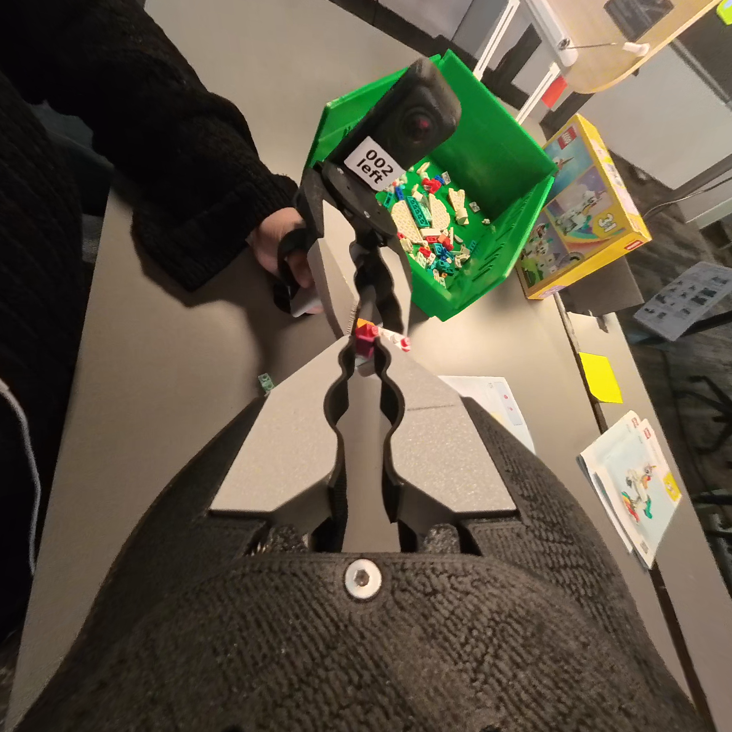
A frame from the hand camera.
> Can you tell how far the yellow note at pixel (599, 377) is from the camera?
The yellow note at pixel (599, 377) sits about 48.0 cm away.
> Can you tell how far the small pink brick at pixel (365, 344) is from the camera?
The small pink brick at pixel (365, 344) sits about 15.2 cm away.
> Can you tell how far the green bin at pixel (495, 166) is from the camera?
The green bin at pixel (495, 166) sits about 44.8 cm away.
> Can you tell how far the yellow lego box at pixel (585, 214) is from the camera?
The yellow lego box at pixel (585, 214) sits about 39.0 cm away.
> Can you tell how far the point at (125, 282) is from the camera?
The point at (125, 282) sits about 23.7 cm away.
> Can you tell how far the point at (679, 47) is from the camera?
The point at (679, 47) sits about 250.7 cm away.
